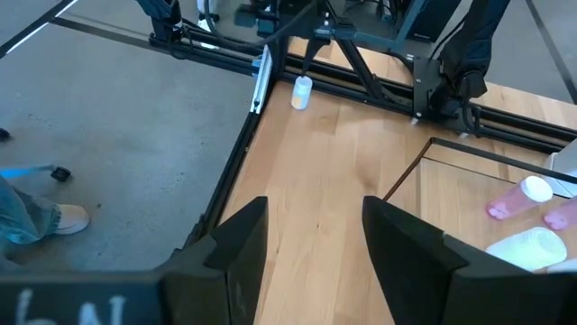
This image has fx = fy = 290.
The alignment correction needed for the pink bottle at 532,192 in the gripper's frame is 23.2 centimeters to the right and 7.4 centimeters down.
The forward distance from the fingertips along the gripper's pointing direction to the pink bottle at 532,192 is 16.4 centimeters.
